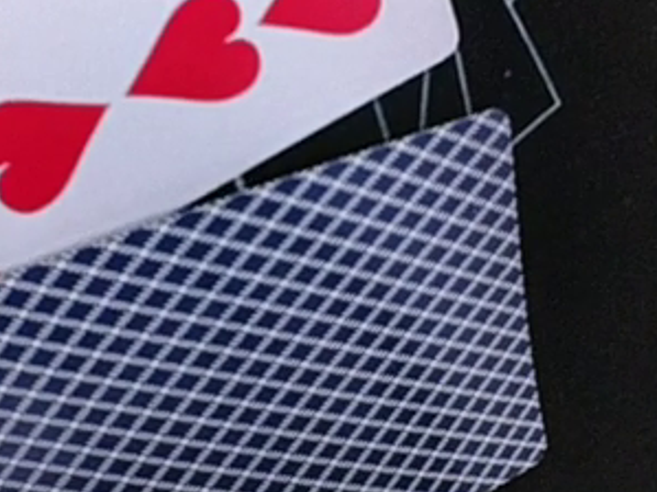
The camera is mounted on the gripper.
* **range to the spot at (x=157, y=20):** 7.8 centimetres
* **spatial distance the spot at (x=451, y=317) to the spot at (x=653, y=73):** 5.2 centimetres
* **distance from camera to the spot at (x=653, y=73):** 11.1 centimetres
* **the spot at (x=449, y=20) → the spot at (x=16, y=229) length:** 5.9 centimetres
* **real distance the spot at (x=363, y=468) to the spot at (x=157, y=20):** 6.8 centimetres
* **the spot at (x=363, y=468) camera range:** 10.6 centimetres
